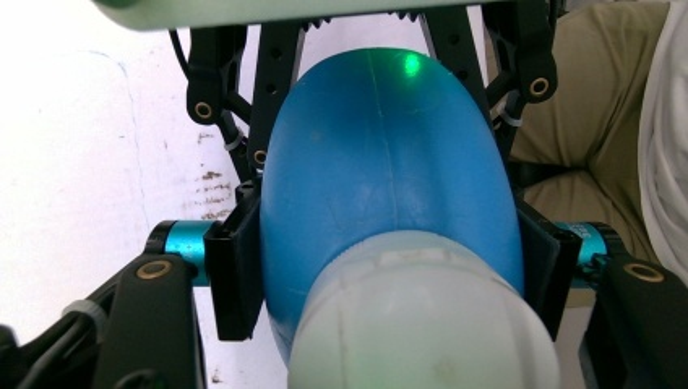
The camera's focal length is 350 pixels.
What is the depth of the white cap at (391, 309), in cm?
5.8
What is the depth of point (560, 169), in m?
0.484
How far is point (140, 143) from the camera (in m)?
0.300
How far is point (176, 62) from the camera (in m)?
0.296
